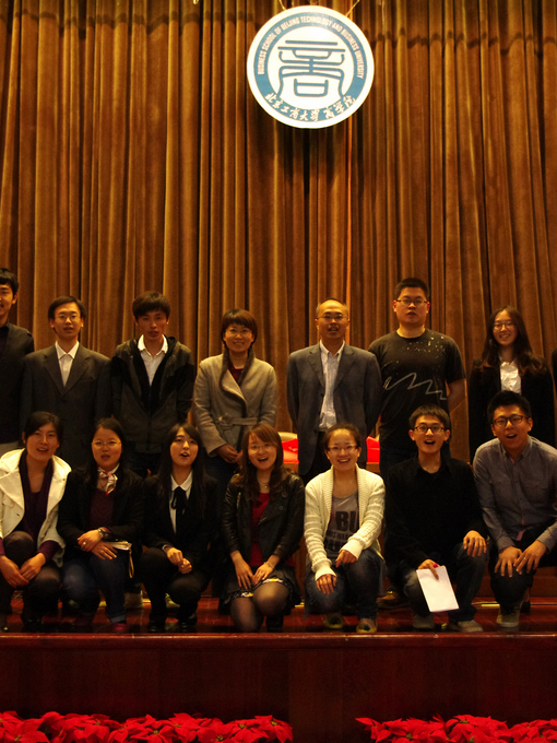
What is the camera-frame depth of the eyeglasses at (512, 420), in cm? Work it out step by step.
Edges: (491, 425), (525, 416)
True size across the view ≈ 15.9 cm
Size in the image = √((525 − 491)² + (425 − 416)²) = 35 px
Focal length ≈ 1210 px
Distance from the camera = focal length × true size / size in the image = 1210 × 15.9 / 35 = 549.7 cm
